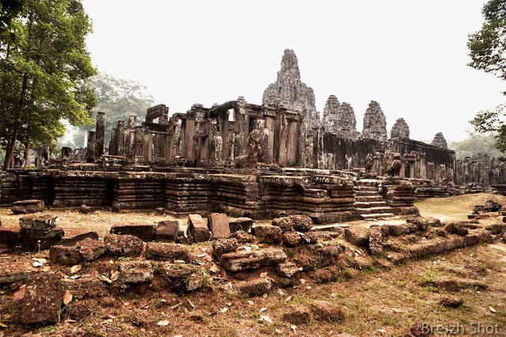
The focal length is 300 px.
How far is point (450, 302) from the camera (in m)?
3.934
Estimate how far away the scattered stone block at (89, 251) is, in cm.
374.8
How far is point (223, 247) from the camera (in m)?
4.328
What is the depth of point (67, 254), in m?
3.609
